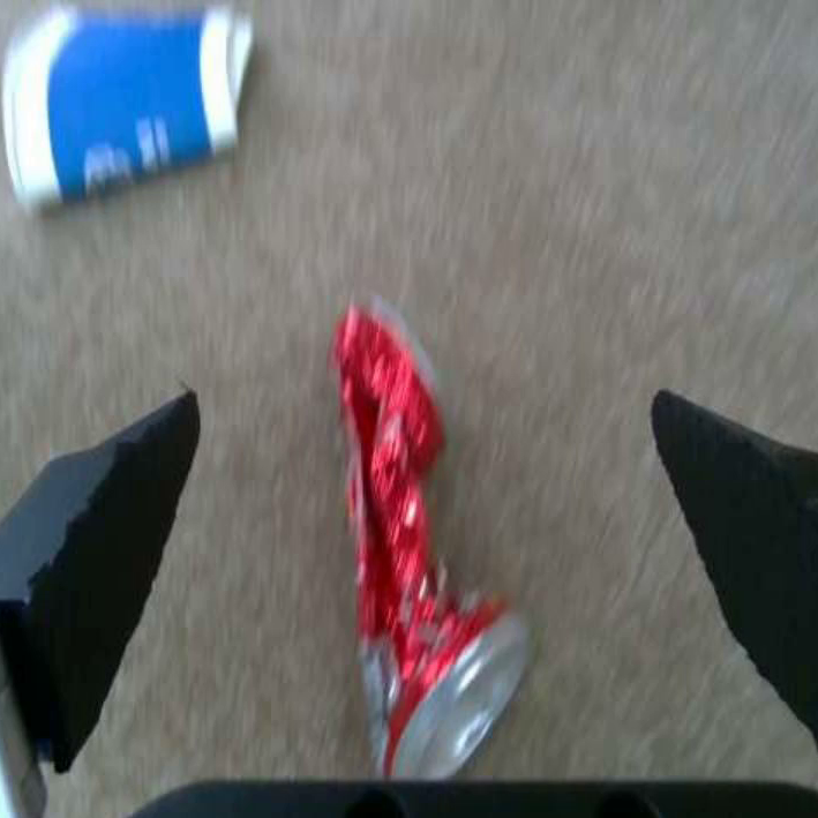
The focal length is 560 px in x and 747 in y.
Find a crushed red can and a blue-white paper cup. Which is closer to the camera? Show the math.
Crushed red can: pixel (441, 653), depth ≈ 14.3 cm
Blue-white paper cup: pixel (114, 99), depth ≈ 26.5 cm
Depths: 14.3 < 26.5
Answer: crushed red can
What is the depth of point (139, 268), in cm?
24.7
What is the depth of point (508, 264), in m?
0.228
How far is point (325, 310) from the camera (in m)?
0.230
